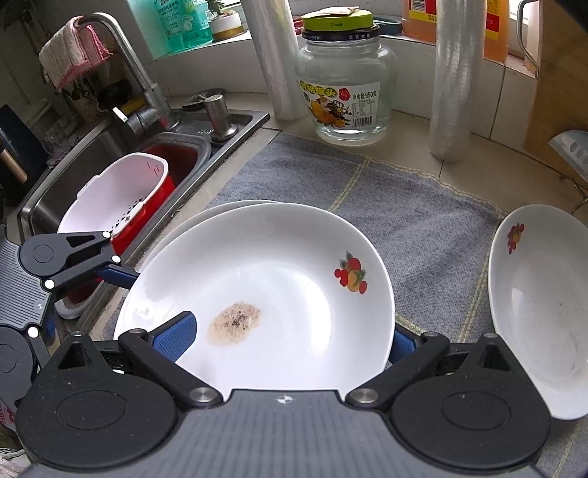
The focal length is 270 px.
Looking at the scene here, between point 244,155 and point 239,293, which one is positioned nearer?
point 239,293

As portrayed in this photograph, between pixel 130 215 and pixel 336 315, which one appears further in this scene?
pixel 130 215

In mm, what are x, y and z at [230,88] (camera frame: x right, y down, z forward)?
(-102, -310, 444)

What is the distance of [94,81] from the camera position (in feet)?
1.839

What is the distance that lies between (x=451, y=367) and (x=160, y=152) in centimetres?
47.7

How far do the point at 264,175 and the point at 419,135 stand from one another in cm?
19.4

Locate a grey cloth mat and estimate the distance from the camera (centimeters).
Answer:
(415,224), 21.2 centimeters

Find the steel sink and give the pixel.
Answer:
(110,154)

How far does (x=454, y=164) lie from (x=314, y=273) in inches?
8.42

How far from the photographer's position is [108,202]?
41.1 cm

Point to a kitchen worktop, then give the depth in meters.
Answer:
(412, 143), 0.275 meters

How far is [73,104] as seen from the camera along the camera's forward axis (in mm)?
646

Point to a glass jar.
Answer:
[347, 91]

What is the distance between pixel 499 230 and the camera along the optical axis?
158mm

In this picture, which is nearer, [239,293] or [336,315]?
[336,315]

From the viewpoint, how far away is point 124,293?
0.780ft

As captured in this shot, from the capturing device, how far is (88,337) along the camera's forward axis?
0.077m

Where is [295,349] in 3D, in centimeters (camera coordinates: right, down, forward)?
(0.6, 5.5, 14.9)

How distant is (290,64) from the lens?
0.919 ft

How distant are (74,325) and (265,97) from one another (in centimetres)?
44.0

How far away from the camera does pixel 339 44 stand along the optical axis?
0.199 m
